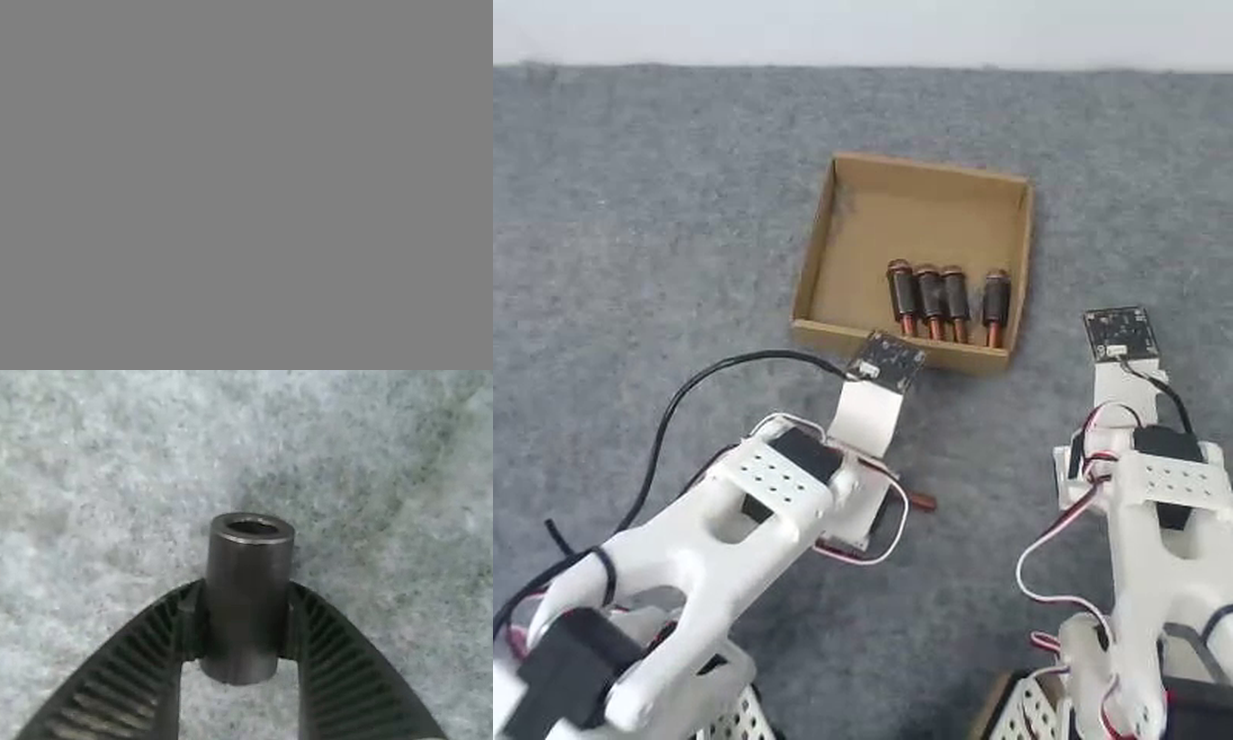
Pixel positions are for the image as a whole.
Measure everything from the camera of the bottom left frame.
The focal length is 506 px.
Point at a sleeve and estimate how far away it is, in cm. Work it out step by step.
Position in the image: (250, 565)
Edges: (238, 685), (253, 513)
Apparent size = √((253 - 238)² + (685 - 513)²) = 173 px
Physical size ≈ 3.9 cm
Depth = focal length × physical size / apparent size = 506 × 3.9 / 173 = 11.4 cm
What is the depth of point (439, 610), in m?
0.132
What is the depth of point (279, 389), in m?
0.120
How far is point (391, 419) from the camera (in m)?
0.122
